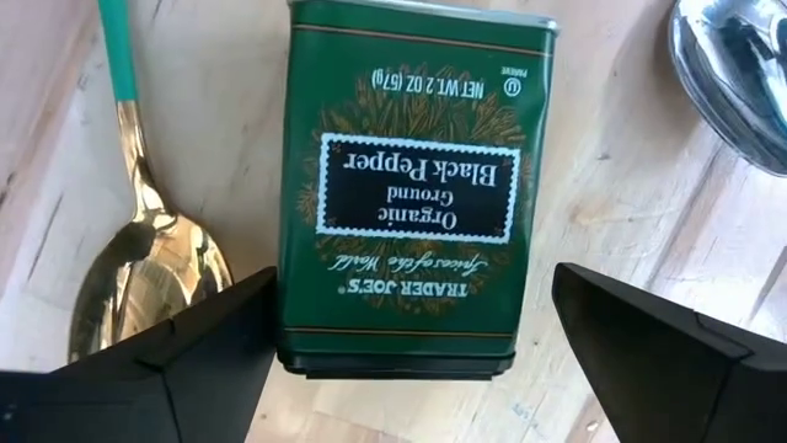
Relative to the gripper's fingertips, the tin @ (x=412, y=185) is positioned 0.6 centimeters to the left, 3.2 centimeters up and 1.3 centimeters back.
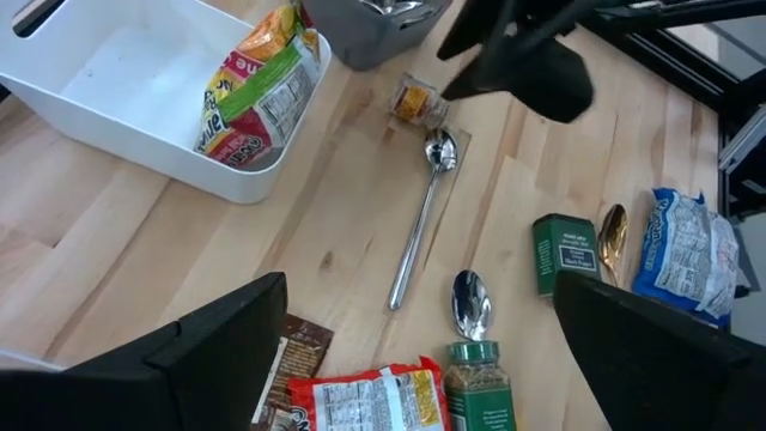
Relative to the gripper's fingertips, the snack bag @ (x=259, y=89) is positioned 9.1 centimeters to the left, 4.9 centimeters up and 16.0 centimeters forward.
